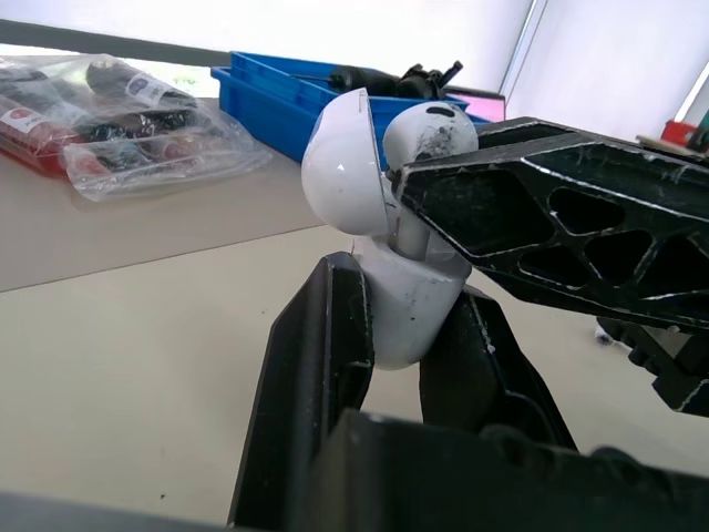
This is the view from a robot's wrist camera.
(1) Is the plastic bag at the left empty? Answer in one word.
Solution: No
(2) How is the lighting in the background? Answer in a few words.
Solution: Very bright, overexposed windows
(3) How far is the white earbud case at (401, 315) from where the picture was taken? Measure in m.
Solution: Around 0.075 meters.
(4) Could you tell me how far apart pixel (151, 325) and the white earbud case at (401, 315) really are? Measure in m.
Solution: Around 0.186 meters.
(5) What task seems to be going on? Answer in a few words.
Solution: Handling an earbud and its case
